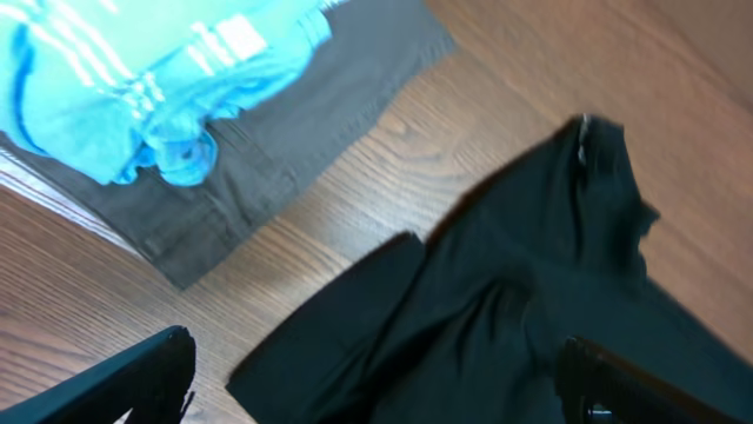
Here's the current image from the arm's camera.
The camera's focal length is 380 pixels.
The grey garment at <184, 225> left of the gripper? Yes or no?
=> Yes
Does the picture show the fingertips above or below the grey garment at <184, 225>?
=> Below
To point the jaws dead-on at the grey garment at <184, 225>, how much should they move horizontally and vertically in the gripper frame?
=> Left 11.2 centimeters, down 3.1 centimeters
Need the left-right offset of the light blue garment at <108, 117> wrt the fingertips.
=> Left 14.6 centimeters
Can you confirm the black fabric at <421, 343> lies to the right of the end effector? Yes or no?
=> Yes
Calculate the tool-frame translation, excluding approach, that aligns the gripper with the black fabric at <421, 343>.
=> Right 3.7 centimeters, down 16.9 centimeters
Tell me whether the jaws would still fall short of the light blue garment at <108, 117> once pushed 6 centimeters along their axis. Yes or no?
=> Yes
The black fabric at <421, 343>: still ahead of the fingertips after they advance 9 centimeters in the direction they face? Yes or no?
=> Yes
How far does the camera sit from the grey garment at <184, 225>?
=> About 22.0 centimeters
